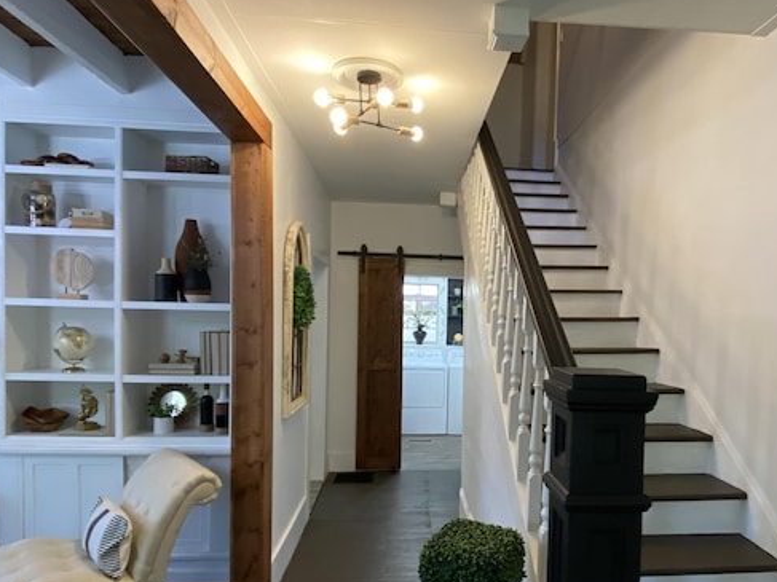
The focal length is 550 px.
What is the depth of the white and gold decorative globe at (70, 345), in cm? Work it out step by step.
Edge pixels: (71, 325), (71, 372)
Real span ≈ 24.8 cm
Span in the image = 372 − 325 = 47 px
Distance = focal length × real span / span in the image = 550 × 24.8 / 47 = 290.2 cm
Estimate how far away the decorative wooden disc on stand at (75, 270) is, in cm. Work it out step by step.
Edge pixels: (72, 248), (72, 299)
Real span ≈ 26.9 cm
Span in the image = 299 − 248 = 51 px
Distance = focal length × real span / span in the image = 550 × 26.9 / 51 = 290.1 cm
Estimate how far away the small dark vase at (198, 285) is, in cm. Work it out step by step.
Edge pixels: (197, 267), (197, 302)
Real span ≈ 18.4 cm
Span in the image = 302 − 267 = 35 px
Distance = focal length × real span / span in the image = 550 × 18.4 / 35 = 289.1 cm
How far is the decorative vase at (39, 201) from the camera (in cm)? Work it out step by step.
Edge pixels: (39, 181), (39, 227)
Real span ≈ 23.4 cm
Span in the image = 227 − 181 = 46 px
Distance = focal length × real span / span in the image = 550 × 23.4 / 46 = 279.8 cm
